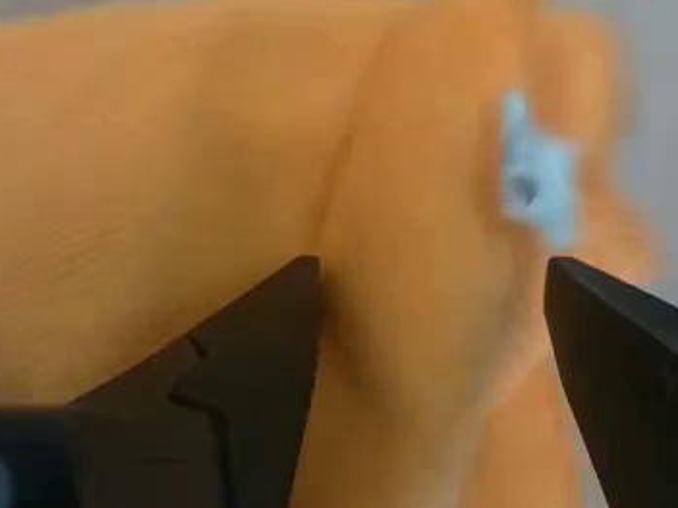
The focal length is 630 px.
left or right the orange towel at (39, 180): left
